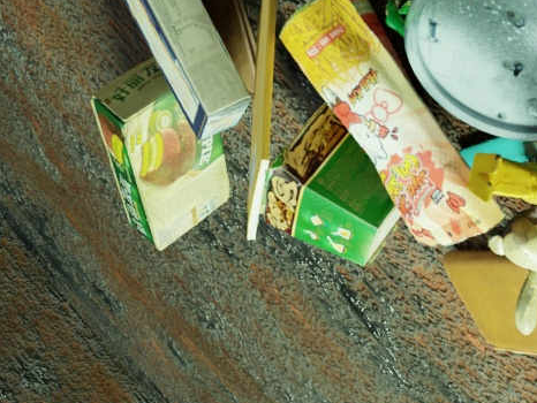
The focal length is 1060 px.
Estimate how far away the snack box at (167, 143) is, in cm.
119.0
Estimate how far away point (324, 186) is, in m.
0.87
